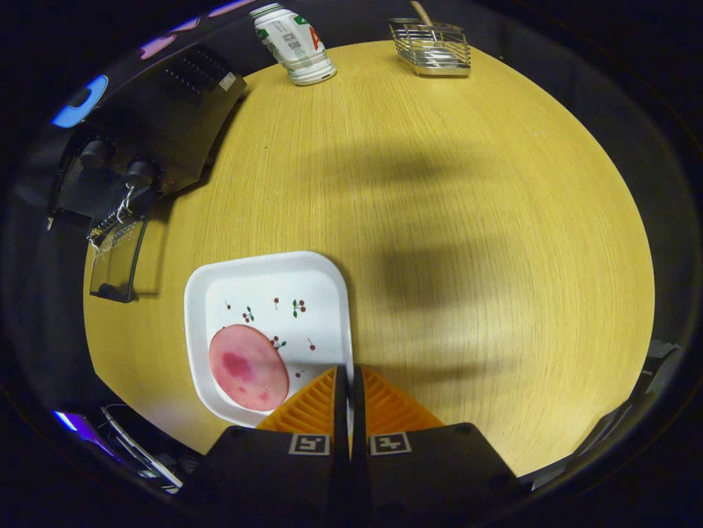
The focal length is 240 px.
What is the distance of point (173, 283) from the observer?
8.39 inches

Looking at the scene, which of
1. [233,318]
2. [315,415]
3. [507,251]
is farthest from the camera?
[233,318]

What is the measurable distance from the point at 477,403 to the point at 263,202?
0.841ft

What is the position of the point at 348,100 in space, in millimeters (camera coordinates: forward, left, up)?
(208, 4, 210)

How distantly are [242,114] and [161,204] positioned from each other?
7.28 inches

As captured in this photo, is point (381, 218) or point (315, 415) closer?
point (315, 415)

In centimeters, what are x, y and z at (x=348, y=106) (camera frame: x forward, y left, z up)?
(20.5, 0.3, 19.4)

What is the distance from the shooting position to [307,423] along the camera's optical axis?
78mm

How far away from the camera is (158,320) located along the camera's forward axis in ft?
0.696

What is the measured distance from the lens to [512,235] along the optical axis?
0.473ft

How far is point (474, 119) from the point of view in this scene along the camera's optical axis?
0.555ft

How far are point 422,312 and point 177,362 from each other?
0.262 m

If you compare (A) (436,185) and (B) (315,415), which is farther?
(A) (436,185)

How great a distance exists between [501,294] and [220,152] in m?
0.339

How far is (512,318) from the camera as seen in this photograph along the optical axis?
0.134 m

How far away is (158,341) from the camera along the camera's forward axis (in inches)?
8.16

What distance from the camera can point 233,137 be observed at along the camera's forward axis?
239 mm

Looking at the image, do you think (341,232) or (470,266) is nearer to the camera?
(470,266)

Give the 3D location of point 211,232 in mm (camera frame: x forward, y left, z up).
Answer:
(209, 140, 37)

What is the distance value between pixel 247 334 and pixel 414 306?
0.131 meters

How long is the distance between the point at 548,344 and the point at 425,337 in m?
0.100

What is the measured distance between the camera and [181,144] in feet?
0.577

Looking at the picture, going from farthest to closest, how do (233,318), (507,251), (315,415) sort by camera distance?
(233,318) > (507,251) > (315,415)
